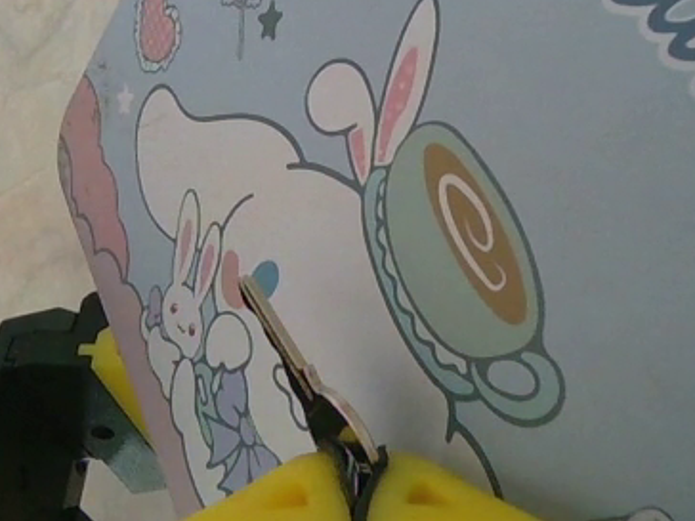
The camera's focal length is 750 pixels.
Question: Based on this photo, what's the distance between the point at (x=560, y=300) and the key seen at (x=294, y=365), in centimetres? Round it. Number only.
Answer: 4

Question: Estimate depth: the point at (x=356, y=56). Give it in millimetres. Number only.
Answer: 101

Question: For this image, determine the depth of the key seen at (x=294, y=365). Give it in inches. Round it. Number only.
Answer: 4

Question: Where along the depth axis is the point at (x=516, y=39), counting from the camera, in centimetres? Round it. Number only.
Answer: 8

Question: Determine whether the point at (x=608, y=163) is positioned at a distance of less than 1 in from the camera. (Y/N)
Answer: N.

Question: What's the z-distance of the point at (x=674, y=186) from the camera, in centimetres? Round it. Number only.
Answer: 7

